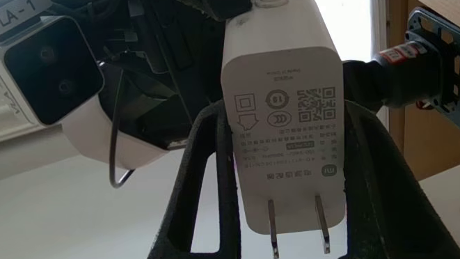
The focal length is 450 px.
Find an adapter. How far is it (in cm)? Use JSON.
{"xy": [283, 70], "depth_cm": 11.2}
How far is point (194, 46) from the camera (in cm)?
22.0
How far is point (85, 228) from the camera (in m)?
2.29
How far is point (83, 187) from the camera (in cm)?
251.3
